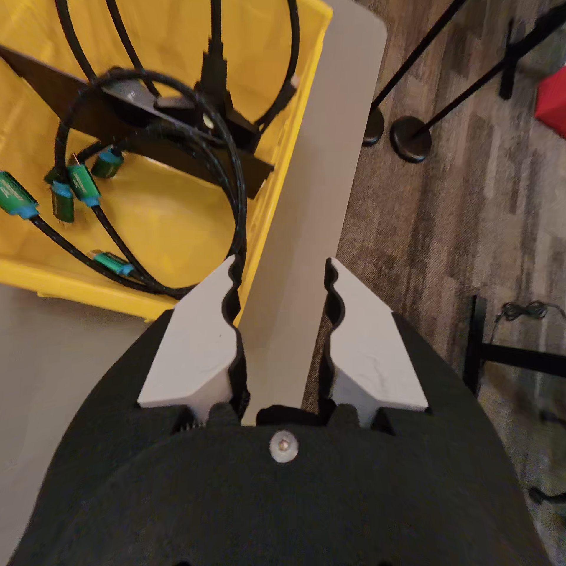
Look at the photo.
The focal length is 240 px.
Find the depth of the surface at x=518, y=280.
~136.6 cm
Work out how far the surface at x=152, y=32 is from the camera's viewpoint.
~24.5 cm
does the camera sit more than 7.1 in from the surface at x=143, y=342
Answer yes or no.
no
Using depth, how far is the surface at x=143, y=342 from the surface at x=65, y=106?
~24.2 cm
